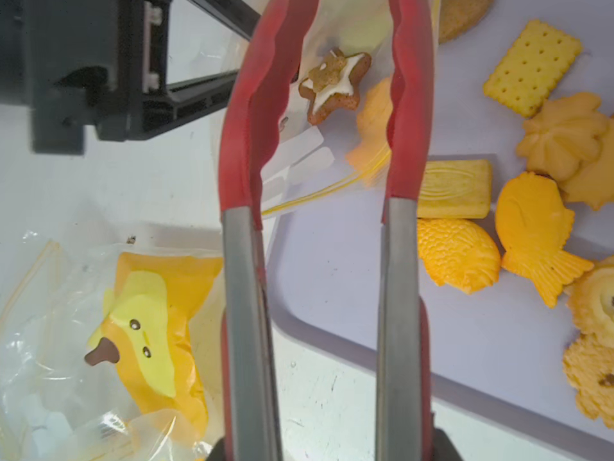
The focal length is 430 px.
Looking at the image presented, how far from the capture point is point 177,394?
26.3 cm

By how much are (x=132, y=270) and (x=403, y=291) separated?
0.777 ft

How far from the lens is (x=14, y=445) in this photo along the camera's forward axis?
13.68 inches

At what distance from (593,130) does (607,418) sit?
12.7cm

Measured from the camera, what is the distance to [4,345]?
370 mm

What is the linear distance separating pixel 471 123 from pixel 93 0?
212 mm

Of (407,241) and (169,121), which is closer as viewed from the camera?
(407,241)

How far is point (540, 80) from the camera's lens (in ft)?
0.79

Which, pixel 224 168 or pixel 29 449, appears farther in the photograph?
pixel 29 449

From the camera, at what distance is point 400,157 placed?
9.2 cm

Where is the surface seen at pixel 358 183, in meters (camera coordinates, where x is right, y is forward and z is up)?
(0.033, 0.275, 0.028)

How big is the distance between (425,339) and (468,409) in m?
0.18

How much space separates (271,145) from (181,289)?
0.18 metres

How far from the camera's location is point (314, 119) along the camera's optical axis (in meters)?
0.27

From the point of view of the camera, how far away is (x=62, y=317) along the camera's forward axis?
341 millimetres

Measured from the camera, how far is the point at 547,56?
0.24m

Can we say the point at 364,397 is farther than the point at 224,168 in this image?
Yes

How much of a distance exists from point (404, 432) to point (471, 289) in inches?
6.64

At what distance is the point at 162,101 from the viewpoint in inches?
6.26

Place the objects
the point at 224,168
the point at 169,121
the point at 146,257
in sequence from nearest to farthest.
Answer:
the point at 224,168
the point at 169,121
the point at 146,257

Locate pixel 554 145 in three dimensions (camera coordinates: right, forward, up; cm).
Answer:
(12.5, 22.2, 4.1)

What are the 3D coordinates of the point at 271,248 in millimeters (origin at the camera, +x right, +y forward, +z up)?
(-24, 290, -10)

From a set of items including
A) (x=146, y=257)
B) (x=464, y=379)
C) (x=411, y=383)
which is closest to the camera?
(x=411, y=383)
